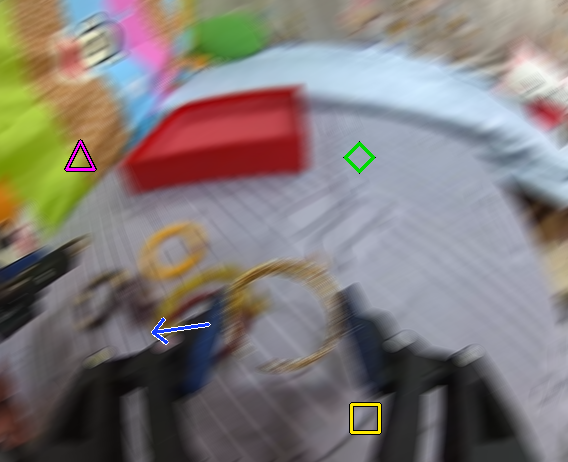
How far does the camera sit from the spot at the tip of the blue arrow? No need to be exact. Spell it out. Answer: sixteen centimetres
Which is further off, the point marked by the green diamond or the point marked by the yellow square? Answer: the point marked by the green diamond
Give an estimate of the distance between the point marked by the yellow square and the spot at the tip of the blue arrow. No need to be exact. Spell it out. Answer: seventeen centimetres
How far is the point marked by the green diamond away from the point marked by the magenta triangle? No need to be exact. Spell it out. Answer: forty-seven centimetres
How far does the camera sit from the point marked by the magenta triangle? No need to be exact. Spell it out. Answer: thirty-one centimetres
